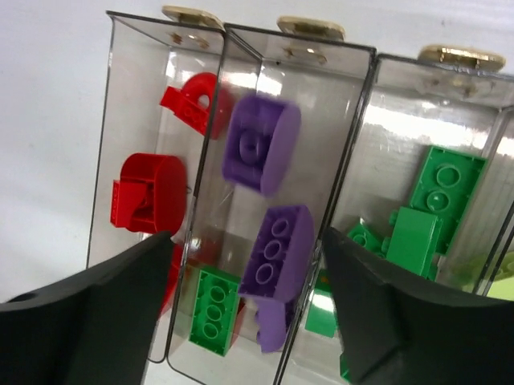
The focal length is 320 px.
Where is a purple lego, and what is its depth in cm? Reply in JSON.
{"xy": [265, 123], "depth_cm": 18.9}
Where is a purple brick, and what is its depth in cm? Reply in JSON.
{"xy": [274, 317], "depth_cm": 21.2}
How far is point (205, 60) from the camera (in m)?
0.240
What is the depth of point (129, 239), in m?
0.284
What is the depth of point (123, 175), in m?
0.226
